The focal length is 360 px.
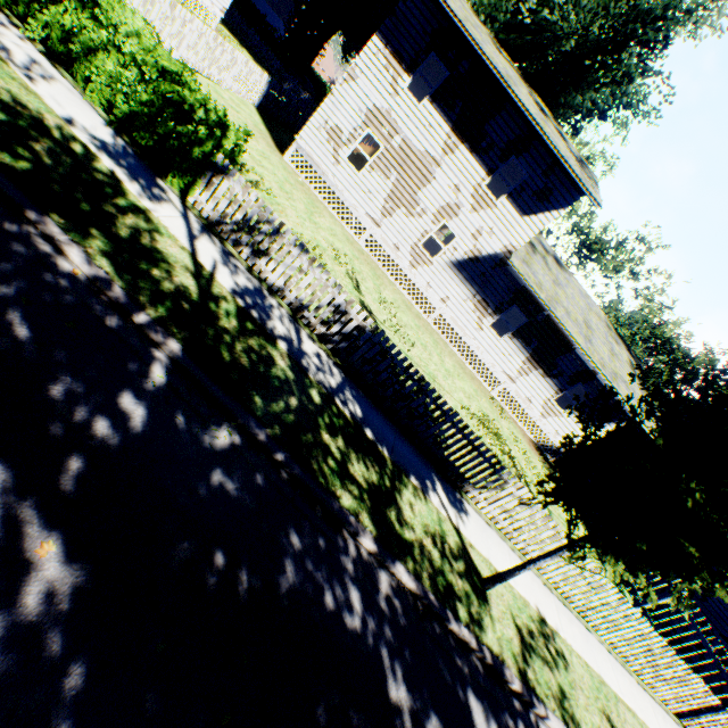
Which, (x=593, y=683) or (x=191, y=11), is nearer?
(x=593, y=683)

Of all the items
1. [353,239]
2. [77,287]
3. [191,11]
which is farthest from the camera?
[191,11]

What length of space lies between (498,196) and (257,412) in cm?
1951

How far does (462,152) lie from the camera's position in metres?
15.1

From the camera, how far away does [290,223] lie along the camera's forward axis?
1194 centimetres

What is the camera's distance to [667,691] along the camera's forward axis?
9.91 m

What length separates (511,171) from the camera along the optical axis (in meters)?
19.2

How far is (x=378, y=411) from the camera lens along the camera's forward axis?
321 inches

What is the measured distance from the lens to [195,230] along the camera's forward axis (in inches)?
282

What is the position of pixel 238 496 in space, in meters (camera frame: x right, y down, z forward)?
(-1.51, 1.60, 4.39)

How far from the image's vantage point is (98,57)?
6.88 metres

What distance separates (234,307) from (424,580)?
558 centimetres

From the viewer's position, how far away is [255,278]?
7758mm

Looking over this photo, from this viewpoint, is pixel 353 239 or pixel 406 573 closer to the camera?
pixel 406 573

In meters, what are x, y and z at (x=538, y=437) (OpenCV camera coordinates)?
(10.07, 4.23, 20.98)

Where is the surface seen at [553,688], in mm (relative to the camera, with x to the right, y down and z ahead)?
(3417, 5858, 6566)

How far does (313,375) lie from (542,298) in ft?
39.8

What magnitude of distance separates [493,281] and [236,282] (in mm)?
12891

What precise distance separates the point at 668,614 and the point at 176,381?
1773cm

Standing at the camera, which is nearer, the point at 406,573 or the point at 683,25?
the point at 406,573

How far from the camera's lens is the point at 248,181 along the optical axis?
11.4 metres

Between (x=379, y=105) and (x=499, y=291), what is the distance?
9.44 m

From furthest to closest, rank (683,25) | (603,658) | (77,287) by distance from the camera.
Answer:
(683,25) → (603,658) → (77,287)
